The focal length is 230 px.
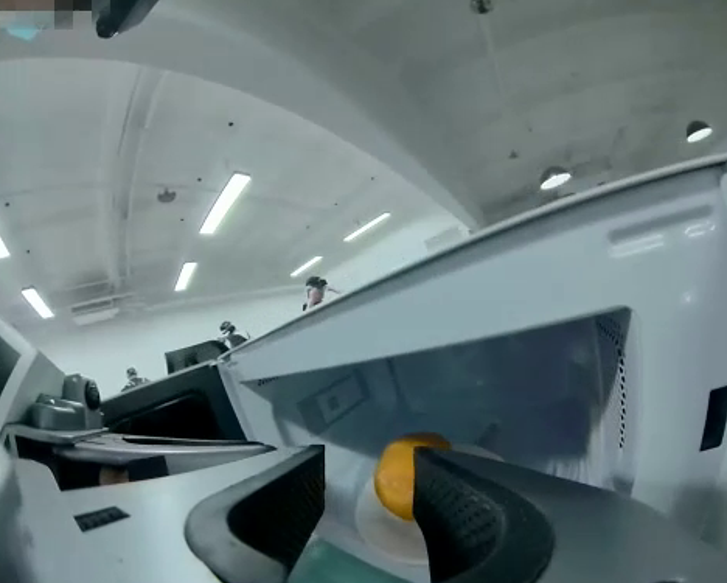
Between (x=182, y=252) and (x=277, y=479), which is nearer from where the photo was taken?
(x=277, y=479)

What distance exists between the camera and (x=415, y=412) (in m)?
0.354

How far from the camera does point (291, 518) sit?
5.7 centimetres

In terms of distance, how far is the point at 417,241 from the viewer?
16.098 ft

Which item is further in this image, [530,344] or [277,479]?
[530,344]

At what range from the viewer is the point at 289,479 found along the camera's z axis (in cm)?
6.0

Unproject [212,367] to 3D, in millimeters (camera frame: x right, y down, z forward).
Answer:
(-152, 71, 202)

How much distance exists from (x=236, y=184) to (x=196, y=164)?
2.788 feet

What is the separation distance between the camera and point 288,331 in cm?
11.9

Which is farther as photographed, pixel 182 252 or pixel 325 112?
pixel 182 252

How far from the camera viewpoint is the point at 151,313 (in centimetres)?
394.6

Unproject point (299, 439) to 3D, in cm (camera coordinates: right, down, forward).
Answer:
(-7.9, 17.4, 24.2)

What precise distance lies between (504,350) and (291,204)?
411.5cm

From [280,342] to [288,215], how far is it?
4.318 m

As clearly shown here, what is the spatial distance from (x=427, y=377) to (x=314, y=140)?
3438 mm

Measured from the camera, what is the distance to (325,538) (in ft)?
0.521

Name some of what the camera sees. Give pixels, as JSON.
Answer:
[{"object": "orange", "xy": [401, 479]}]

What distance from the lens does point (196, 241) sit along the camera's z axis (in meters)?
3.655
